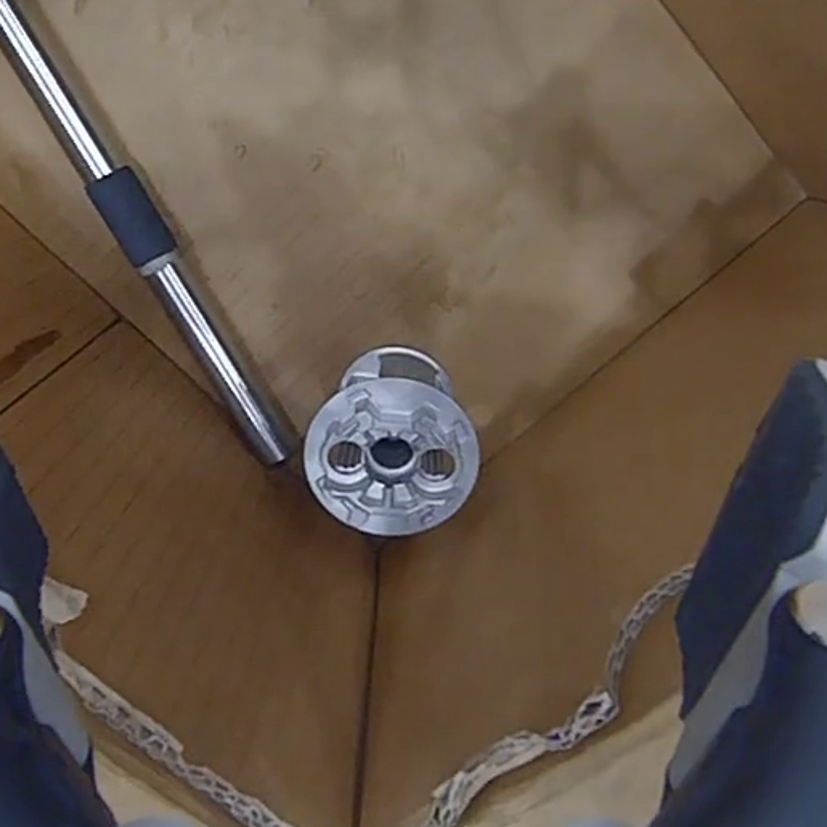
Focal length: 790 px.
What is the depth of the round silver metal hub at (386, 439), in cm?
25.9
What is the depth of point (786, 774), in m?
0.065
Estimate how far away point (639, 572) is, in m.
0.201
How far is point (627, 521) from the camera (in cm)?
22.2
